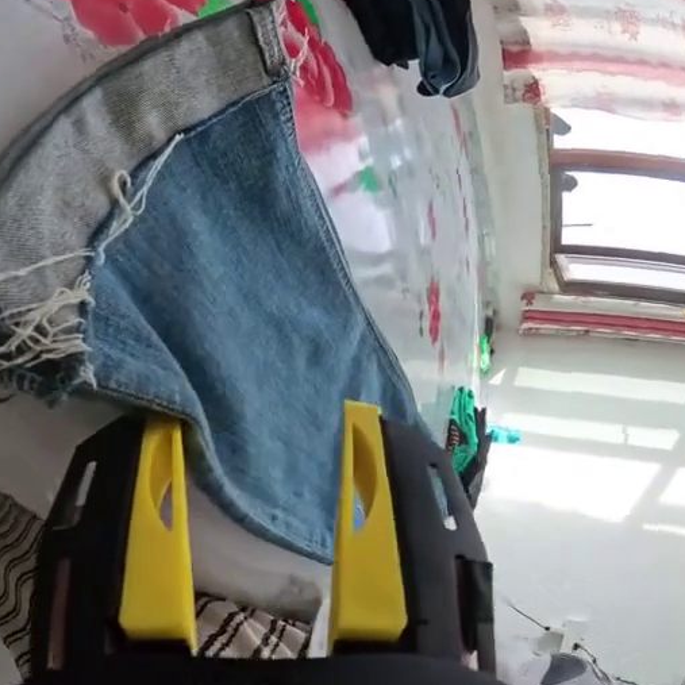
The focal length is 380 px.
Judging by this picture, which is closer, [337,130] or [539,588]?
[337,130]

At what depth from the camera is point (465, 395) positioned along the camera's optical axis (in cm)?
110.4

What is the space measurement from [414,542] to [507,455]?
78.56 inches

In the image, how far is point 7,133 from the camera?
8.7 centimetres

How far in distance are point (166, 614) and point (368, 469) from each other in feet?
0.192

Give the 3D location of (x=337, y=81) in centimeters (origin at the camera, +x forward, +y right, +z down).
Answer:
(34.4, 0.5, -26.5)

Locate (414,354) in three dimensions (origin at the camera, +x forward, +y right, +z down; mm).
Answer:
(598, 113, 17)

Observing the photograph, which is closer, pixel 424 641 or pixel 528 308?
pixel 424 641

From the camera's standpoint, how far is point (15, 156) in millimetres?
88

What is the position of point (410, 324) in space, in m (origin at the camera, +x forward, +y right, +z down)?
(0.567, 0.100, -0.027)

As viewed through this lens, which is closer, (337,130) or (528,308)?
(337,130)

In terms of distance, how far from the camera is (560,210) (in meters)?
2.006

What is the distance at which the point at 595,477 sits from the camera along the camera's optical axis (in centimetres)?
157.9

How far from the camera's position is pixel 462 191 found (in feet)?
4.237

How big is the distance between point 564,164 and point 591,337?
1.046m

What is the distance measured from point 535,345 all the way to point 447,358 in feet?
5.369

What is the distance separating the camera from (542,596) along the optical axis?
49.62 inches

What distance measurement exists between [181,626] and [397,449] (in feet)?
0.223

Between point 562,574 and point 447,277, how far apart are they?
1371 mm

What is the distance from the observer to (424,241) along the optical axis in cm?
66.9

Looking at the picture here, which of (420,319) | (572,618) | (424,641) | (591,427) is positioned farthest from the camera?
(591,427)

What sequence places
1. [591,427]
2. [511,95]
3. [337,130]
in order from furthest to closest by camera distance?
[591,427] > [511,95] > [337,130]

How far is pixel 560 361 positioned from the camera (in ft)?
7.015
